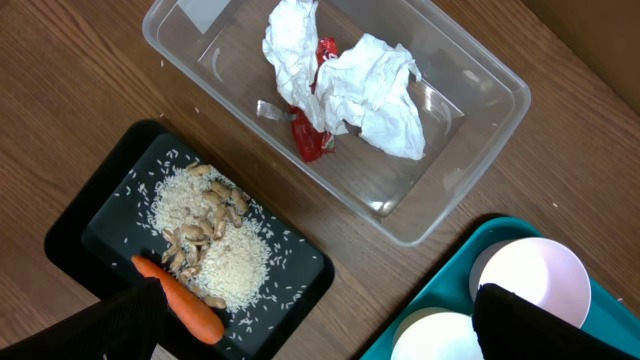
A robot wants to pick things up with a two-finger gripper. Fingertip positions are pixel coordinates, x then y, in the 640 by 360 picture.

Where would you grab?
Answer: [[81, 181], [114, 211]]

